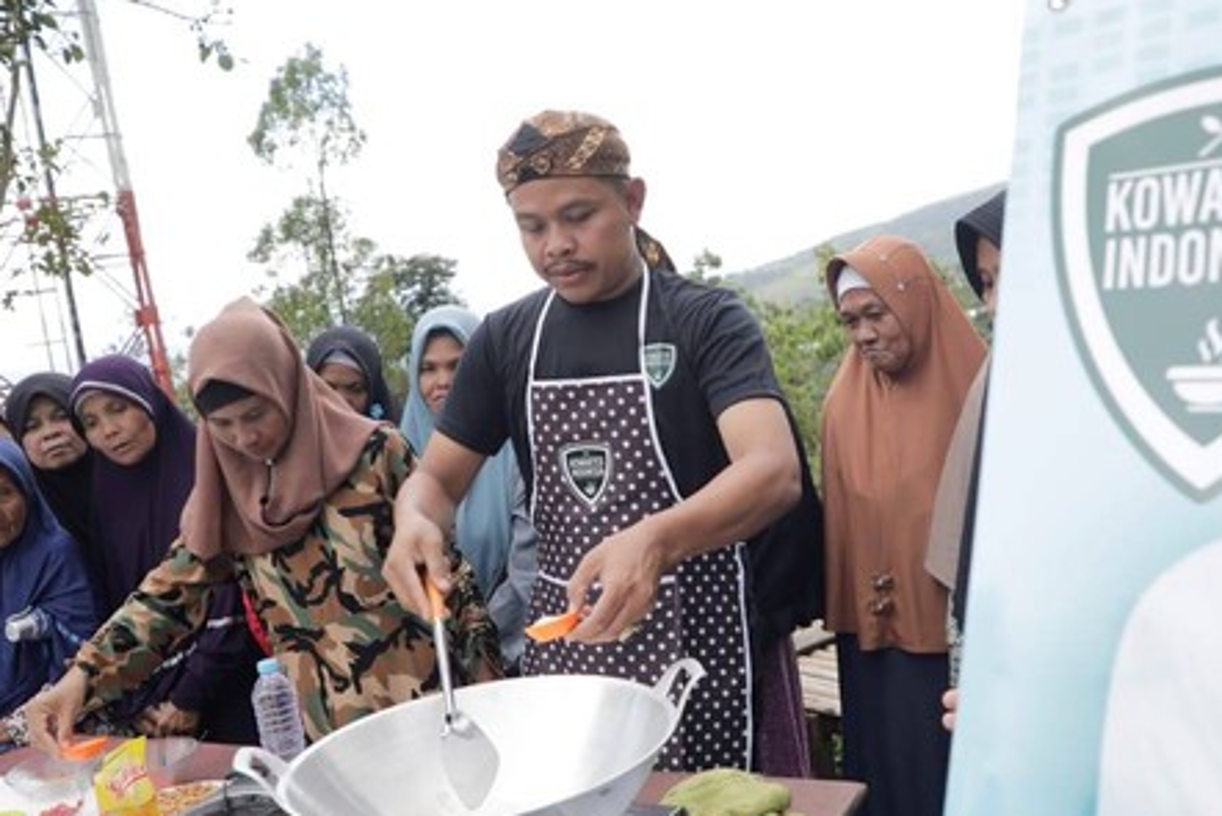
Operator: From the camera, how far is the woman in brown hijab located at (888, 598)? Give it in m. Digits only.
Robot: 2.45
Operator: distance camera the wok located at (529, 789)
Give it in m. Digits only.
Robot: 1.53
Operator: What is the depth value of the man cooking located at (615, 438)? Give it in m. Digits only.
Robot: 2.12
Operator: How far off is the orange packet located at (125, 792) from whoever took this picture? Give it in m. Digits only.
Robot: 1.92
Operator: ok so the spot at pixel (581, 242) and the metal spatula located at (460, 726), which one is further away from the camera in this shot
Robot: spot at pixel (581, 242)
Operator: Please estimate how far the woman in brown hijab located at (888, 598) lies from the metal spatula located at (460, 726). Give it in m. Digits only.
Robot: 1.11
Operator: Find the depth of the spot at pixel (299, 565). Give it in m. Digits only.
Robot: 2.36
Operator: Estimate how far from the lens the spot at pixel (139, 629) is. Give it in m. Digits only.
Robot: 2.35
